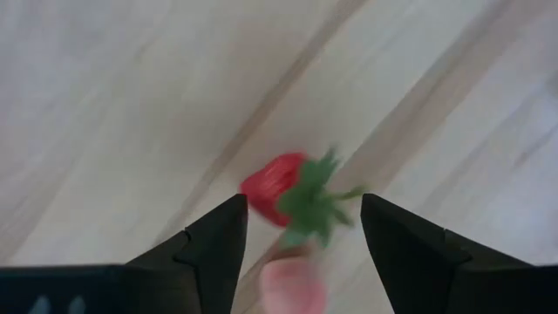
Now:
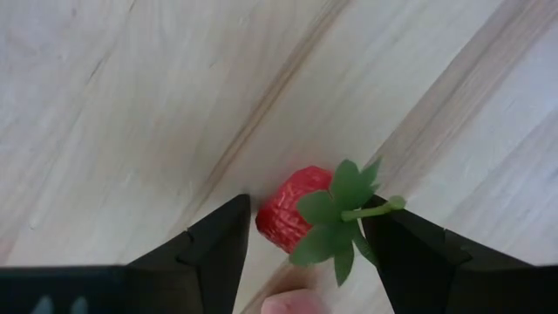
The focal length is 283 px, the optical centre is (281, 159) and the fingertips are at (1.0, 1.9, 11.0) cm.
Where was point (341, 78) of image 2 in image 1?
[340, 75]
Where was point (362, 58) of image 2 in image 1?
[359, 59]
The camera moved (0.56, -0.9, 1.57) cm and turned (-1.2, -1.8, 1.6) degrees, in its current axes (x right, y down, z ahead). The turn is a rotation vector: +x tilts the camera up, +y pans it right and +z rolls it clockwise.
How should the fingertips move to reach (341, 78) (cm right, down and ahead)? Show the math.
Match in image 1: (340, 75)
Lens distortion: small
Without the rotation = (340, 75) rotated by (1.2, 1.8, -1.6) degrees = (347, 66)
Disparity in y = 66 - 78 = -12 px
Pixels from centre = 66 - 159 = -93 px
Depth = (focal length * move down - pixels from centre * move ahead) / disparity = (283 * (-0.9) - (-93) * 1.57) / (-12) = (-254.7 - (-146.01)) / (-12) = -108.69 / (-12) = 9.1 cm
Right of the camera = (x - centre x) * depth / focal length = (341 - 281) * 9.1 / 283 = 1.9 cm
Down from the camera = (y - centre y) * depth / focal length = (78 - 159) * 9.1 / 283 = -2.6 cm
From the fingertips = (right, down, depth) - fingertips = (1.9, -2.6, 9.1) - (1.0, 1.9, 11.0) = (0.9, -4.5, -1.9) cm
Between the fingers? no
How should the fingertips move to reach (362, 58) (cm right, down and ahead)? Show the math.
Match in image 1: (359, 59)
Lens distortion: small
Without the rotation = (359, 59) rotated by (1.2, 1.8, -1.6) degrees = (366, 49)
Disparity in y = 49 - 58 = -9 px, too small to triangulate
Depth ~ 9.4 cm
Right of the camera = (x - centre x) * depth / focal length = (362 - 281) * 9.4 / 283 = 2.7 cm
Down from the camera = (y - centre y) * depth / focal length = (58 - 159) * 9.4 / 283 = -3.4 cm
From the fingertips = (right, down, depth) - fingertips = (2.7, -3.4, 9.4) - (1.0, 1.9, 11.0) = (1.7, -5.3, -1.6) cm
Between the fingers? no
